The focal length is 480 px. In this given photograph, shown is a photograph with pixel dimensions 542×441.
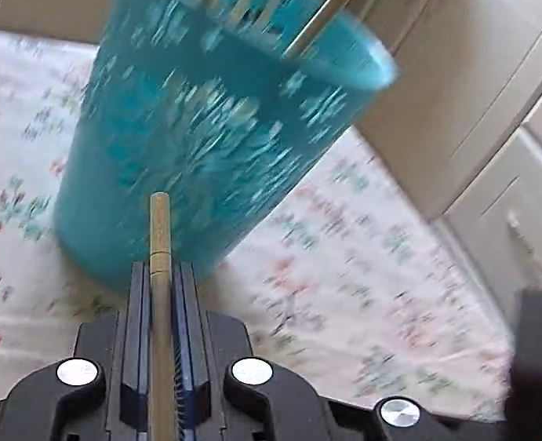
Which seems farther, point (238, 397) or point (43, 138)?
point (43, 138)

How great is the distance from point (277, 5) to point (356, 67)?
59mm

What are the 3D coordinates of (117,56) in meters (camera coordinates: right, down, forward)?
(-0.058, -0.062, 0.170)

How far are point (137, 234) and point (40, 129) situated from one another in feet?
0.424

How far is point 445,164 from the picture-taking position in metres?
0.863

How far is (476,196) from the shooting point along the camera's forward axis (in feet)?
2.645

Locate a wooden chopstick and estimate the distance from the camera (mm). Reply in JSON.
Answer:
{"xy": [160, 429], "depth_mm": 108}

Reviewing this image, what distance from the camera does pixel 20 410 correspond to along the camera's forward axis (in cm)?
6.5

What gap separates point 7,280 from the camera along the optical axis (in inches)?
8.07

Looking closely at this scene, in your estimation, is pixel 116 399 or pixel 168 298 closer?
pixel 116 399

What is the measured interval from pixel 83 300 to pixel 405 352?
228mm

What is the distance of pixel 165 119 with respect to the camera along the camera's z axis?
169 millimetres

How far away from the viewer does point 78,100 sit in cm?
32.1

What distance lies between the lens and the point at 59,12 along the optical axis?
0.948 metres

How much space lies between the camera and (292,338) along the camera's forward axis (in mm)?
289

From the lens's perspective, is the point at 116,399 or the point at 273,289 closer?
the point at 116,399

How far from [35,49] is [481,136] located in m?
0.737

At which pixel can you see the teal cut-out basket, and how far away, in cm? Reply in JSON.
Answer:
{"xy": [220, 132], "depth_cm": 16.8}

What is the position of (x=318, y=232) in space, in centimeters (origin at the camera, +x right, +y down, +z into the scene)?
(3.8, 1.0, 37.7)
